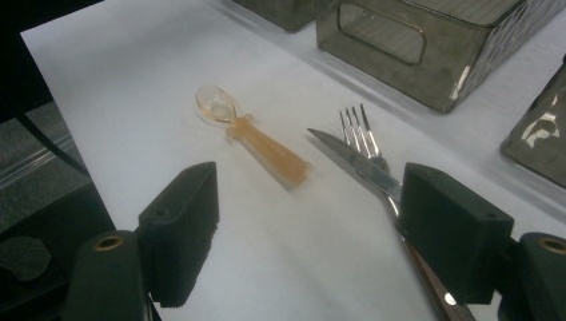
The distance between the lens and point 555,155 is 18 cm.
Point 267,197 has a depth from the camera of 21 cm.
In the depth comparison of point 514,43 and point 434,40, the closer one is point 434,40.
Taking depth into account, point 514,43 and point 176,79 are 31 cm apart.
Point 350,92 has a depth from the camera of 26 cm.
